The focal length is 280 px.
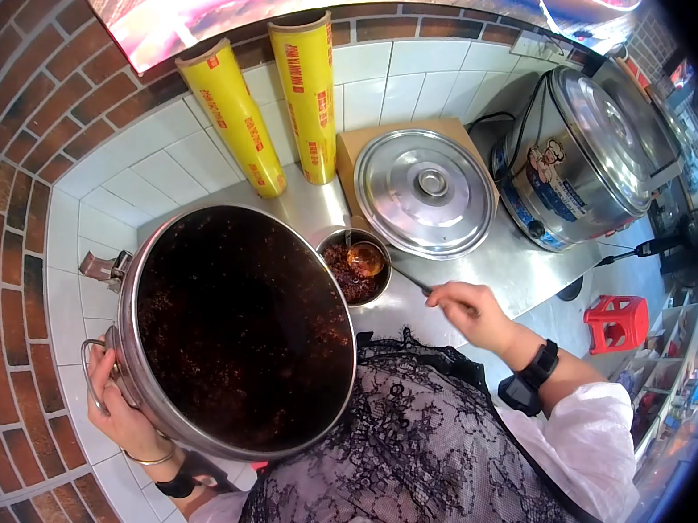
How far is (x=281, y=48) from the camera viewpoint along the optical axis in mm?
278

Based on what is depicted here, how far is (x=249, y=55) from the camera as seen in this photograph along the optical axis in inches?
12.95

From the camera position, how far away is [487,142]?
29.57 inches

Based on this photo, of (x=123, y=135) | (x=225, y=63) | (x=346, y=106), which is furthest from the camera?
(x=346, y=106)

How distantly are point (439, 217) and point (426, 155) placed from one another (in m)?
0.165

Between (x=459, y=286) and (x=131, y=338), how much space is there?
13.91 inches

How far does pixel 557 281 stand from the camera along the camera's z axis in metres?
0.667

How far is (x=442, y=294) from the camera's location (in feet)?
1.112

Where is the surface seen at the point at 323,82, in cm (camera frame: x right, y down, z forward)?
(-3.3, -28.2, 36.4)

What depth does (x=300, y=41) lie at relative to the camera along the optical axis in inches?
10.47

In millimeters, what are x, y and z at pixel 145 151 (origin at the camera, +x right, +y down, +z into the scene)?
(-416, -235, 420)

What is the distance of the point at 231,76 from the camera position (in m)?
0.296

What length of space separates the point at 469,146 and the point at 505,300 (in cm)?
43.1

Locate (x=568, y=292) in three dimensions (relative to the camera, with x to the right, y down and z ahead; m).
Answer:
(1.409, 0.187, 1.323)

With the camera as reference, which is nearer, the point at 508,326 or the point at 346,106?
the point at 508,326

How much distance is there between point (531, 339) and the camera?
296mm

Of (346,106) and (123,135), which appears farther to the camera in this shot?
(346,106)

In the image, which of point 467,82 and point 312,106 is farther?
point 467,82

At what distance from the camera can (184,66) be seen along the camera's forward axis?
237mm

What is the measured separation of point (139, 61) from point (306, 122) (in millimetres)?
310

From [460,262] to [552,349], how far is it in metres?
0.436

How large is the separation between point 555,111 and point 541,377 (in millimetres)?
531

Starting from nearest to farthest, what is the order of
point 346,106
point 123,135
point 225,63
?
point 225,63 → point 123,135 → point 346,106
